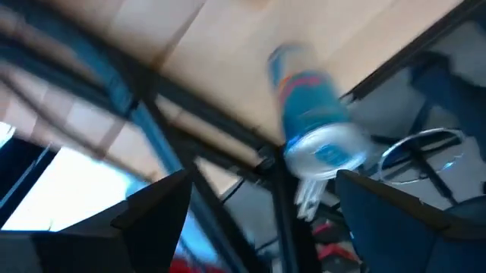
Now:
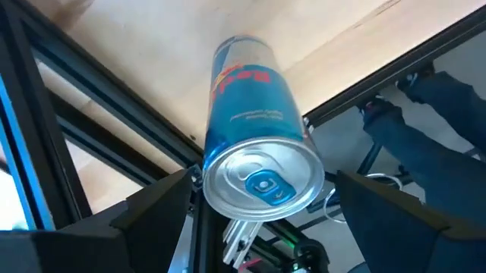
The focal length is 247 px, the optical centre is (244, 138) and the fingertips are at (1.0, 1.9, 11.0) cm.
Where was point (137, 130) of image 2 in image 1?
[212, 128]
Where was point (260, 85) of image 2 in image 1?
[313, 87]
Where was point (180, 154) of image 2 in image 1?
[250, 142]
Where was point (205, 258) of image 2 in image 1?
[286, 216]
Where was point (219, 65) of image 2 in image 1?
[275, 72]
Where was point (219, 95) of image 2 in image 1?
[286, 100]
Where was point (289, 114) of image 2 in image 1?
[339, 106]
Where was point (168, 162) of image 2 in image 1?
[239, 149]
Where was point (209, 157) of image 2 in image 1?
[291, 143]
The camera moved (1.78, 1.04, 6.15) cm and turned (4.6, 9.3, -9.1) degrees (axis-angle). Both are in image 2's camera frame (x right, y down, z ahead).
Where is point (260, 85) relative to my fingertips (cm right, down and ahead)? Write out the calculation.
Same point in image 1: (313, 87)
Lens distortion: small
Without the rotation = (313, 87) rotated by (-4.6, -9.3, 9.1) degrees = (276, 117)
Disparity in y = 117 - 85 = 32 px
Pixels from centre = 117 - 138 = -21 px
Depth = (focal length * move down - pixels from centre * move ahead) / disparity = (247 * 1.04 - (-21) * 6.15) / 32 = (256.88 - (-129.15)) / 32 = 386.03 / 32 = 12.1 cm
Right of the camera = (x - centre x) * depth / focal length = (260 - 244) * 12.1 / 247 = 0.8 cm
Down from the camera = (y - centre y) * depth / focal length = (85 - 138) * 12.1 / 247 = -2.6 cm
From the fingertips = (right, down, depth) - fingertips = (0.8, -2.6, 12.1) - (1.0, 1.9, 11.0) = (-0.2, -4.5, 1.1) cm
Between the fingers? no
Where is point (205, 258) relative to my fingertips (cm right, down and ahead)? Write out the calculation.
Same point in image 1: (286, 216)
Lens distortion: small
Without the rotation = (286, 216) rotated by (-4.6, -9.3, 9.1) degrees = (232, 240)
Disparity in x = 232 - 205 = 27 px
Pixels from centre = 232 - 244 = -12 px
Depth = (focal length * move right - pixels from centre * move ahead) / disparity = (247 * 1.78 - (-12) * 6.15) / 27 = (439.66 - (-73.8)) / 27 = 513.46 / 27 = 19.0 cm
Right of the camera = (x - centre x) * depth / focal length = (205 - 244) * 19.0 / 247 = -3.0 cm
Down from the camera = (y - centre y) * depth / focal length = (258 - 138) * 19.0 / 247 = 9.2 cm
From the fingertips = (right, down, depth) - fingertips = (-3.0, 9.2, 19.0) - (1.0, 1.9, 11.0) = (-4.0, 7.3, 8.0) cm
Between the fingers? no
